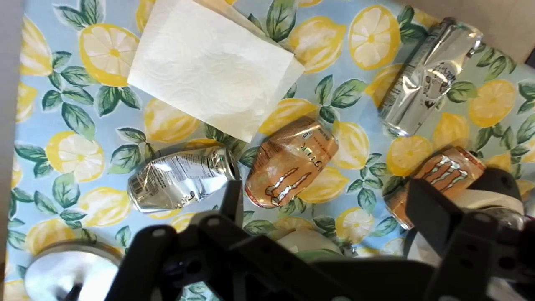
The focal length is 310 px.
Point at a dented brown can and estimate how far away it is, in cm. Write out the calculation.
Pixel: (291, 163)
Endpoints: (249, 197), (324, 128)
Size in pixels = sqrt((324 - 249)^2 + (197 - 128)^2) = 102 px
Real size: about 14.3 cm
Distance = focal length * real size / size in pixels = 310 * 14.3 / 102 = 43.5 cm
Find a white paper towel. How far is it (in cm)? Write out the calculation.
Pixel: (213, 71)
Endpoints: (146, 26), (282, 97)
Size in pixels = sqrt((282 - 146)^2 + (97 - 26)^2) = 153 px
Real size: about 19.0 cm
Distance = focal length * real size / size in pixels = 310 * 19.0 / 153 = 38.5 cm
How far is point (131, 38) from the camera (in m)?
0.38
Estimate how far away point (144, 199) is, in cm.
42.1
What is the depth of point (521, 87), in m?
0.48
